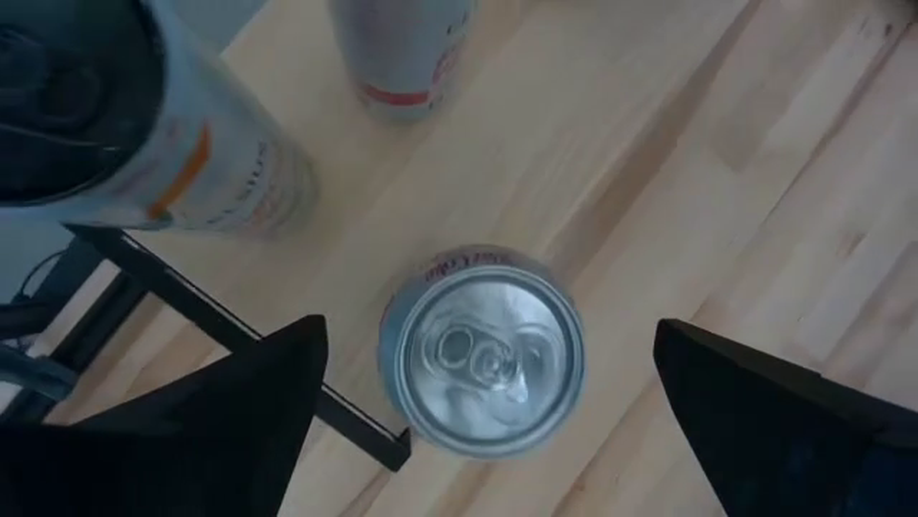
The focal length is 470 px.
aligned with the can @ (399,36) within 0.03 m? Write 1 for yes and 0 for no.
0
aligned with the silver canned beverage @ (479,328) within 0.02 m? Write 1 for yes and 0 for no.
1
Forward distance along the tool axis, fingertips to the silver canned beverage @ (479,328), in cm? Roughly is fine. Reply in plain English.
The approach-axis offset between the TCP and the silver canned beverage @ (479,328) is 2 cm.
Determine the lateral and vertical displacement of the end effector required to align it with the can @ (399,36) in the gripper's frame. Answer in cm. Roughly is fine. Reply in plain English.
The alignment correction needed for the can @ (399,36) in the gripper frame is 3 cm to the left and 7 cm up.
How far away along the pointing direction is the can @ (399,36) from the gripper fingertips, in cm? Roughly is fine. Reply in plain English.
Projected onto the approach axis, the distance from the fingertips to the can @ (399,36) comes to 7 cm.
